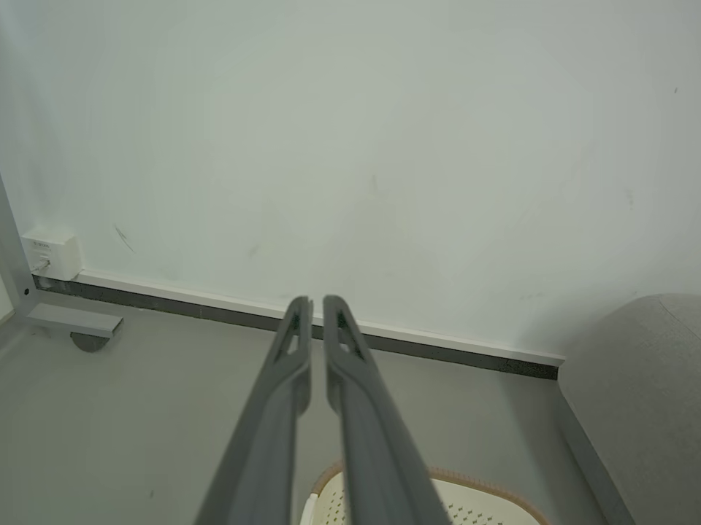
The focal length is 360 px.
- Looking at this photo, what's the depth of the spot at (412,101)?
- 57.2 centimetres
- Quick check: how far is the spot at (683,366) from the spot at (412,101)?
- 52.6 centimetres
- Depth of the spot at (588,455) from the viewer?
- 60.2 centimetres
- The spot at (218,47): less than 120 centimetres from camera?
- Yes
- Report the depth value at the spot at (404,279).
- 73.4 centimetres
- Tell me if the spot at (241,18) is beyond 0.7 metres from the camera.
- No
